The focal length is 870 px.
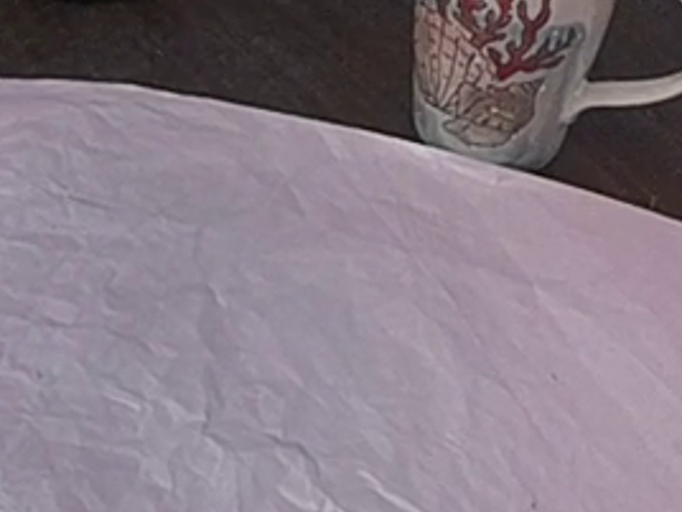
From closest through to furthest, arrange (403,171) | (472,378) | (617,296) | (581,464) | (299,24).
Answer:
(581,464), (472,378), (617,296), (403,171), (299,24)

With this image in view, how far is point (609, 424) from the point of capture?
0.32 meters

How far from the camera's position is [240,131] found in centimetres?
41.1

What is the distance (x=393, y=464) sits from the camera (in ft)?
0.99

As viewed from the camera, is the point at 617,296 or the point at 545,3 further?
the point at 617,296

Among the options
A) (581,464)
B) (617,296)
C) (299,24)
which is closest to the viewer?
(581,464)

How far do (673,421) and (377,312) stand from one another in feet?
0.41

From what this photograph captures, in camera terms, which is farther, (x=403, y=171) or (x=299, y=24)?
(x=299, y=24)

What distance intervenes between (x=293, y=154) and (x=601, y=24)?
15.2 centimetres

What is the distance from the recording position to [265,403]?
31.6 cm

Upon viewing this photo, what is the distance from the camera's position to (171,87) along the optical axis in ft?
1.43

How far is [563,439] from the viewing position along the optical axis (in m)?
0.31

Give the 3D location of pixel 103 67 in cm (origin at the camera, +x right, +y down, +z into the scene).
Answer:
(-12.5, -10.3, 44.6)

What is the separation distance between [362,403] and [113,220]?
0.14m

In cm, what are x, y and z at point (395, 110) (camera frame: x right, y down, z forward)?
(2.8, -7.2, 42.8)

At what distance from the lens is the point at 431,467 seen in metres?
0.30

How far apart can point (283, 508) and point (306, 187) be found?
0.15 metres

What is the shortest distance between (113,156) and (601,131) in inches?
9.54

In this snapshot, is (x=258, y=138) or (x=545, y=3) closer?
(x=545, y=3)

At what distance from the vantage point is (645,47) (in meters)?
0.48

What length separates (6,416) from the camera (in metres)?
0.30

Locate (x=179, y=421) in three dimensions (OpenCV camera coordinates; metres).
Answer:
(-0.059, 0.060, 0.308)

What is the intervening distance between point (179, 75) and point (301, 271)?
14.8 centimetres
